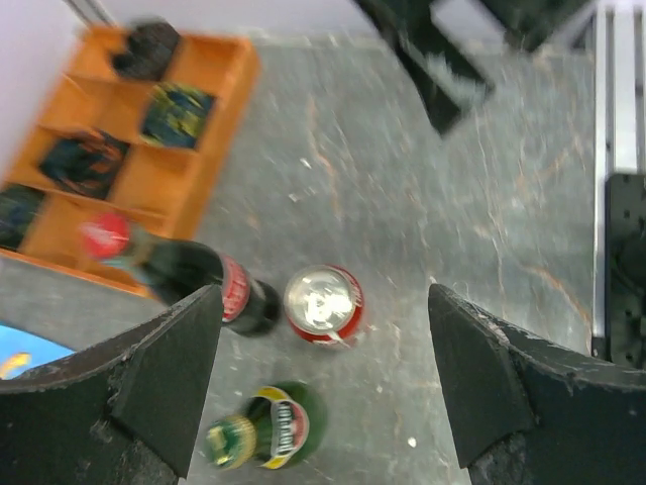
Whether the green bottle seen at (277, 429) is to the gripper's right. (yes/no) no
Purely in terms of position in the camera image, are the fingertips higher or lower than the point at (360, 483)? higher
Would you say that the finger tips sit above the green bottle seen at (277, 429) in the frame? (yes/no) yes
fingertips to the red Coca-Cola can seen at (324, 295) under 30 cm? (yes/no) yes
